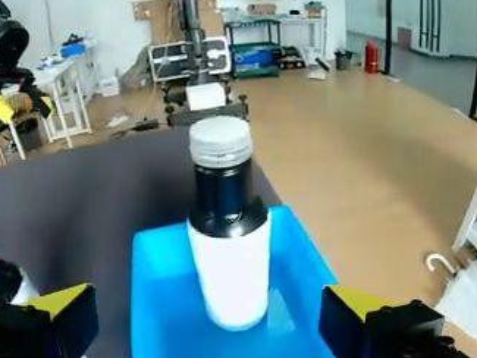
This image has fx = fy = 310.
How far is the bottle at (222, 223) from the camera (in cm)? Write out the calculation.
True span ≈ 5.8 cm
Endpoints: (188, 223), (269, 223)
Apparent span = 269 − 188 = 81 px
Distance = focal length × true span / apparent span = 310 × 5.8 / 81 = 22.2 cm
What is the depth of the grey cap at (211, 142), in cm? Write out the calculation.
True span ≈ 3.8 cm
Endpoints: (190, 142), (251, 142)
Apparent span = 251 − 190 = 61 px
Distance = focal length × true span / apparent span = 310 × 3.8 / 61 = 19.3 cm
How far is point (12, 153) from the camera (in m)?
2.471
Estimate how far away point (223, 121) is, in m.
0.198
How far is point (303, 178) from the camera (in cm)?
188.1
